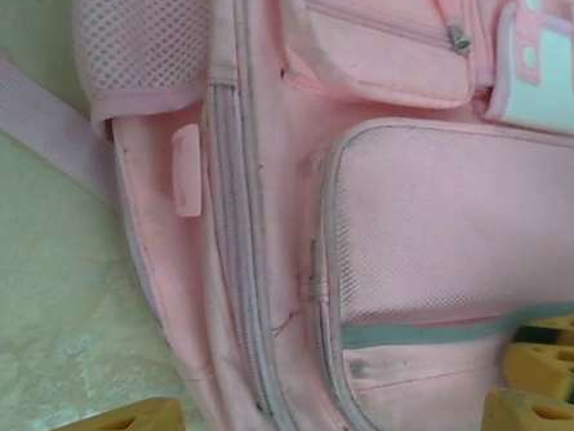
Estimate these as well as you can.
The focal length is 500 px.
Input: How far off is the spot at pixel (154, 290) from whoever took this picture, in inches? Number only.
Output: 7.7
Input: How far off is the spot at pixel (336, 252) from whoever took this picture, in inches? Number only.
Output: 7.5
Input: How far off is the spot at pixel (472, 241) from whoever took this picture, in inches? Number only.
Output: 8.8
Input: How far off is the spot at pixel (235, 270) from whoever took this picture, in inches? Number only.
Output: 7.3
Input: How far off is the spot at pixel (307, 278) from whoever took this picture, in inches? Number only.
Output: 7.6
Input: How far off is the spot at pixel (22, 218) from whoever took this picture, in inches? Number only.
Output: 8.4
